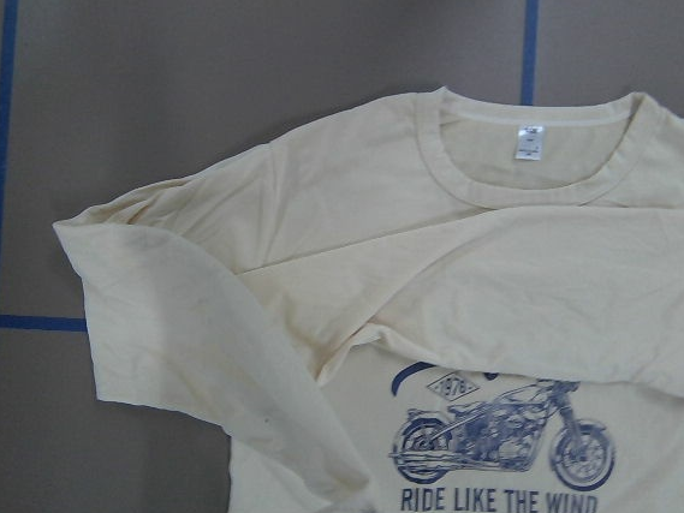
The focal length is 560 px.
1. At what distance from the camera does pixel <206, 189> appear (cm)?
42.1 cm
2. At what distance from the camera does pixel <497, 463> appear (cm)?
43.2 cm
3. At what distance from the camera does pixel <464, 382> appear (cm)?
43.2 cm
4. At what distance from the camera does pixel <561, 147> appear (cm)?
43.5 cm
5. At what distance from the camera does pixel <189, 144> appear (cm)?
42.4 cm
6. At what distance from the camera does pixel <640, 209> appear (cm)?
43.6 cm
